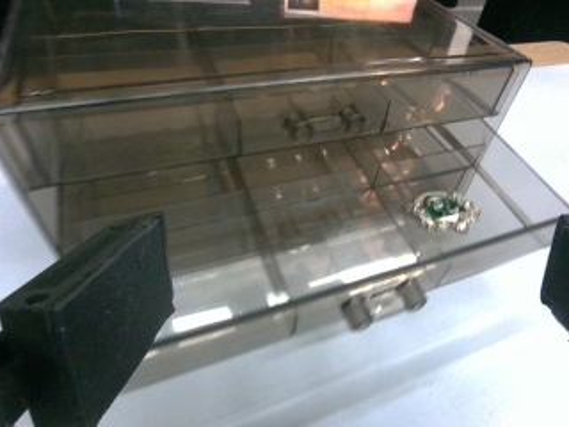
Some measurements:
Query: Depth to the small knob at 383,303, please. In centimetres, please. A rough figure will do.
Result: The image puts the small knob at 383,303 at a depth of 15 cm.
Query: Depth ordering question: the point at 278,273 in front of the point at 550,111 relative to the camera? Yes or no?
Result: Yes
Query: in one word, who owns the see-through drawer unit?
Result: unknown
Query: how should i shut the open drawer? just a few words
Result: push it in gently
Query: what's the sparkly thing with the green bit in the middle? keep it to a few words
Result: looks like a piece of jewelry
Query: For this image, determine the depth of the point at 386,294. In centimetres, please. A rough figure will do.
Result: The estimated depth of the point at 386,294 from the camera is 15 cm.
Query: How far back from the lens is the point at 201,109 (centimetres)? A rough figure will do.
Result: The z-distance from the camera to the point at 201,109 is 15 cm.
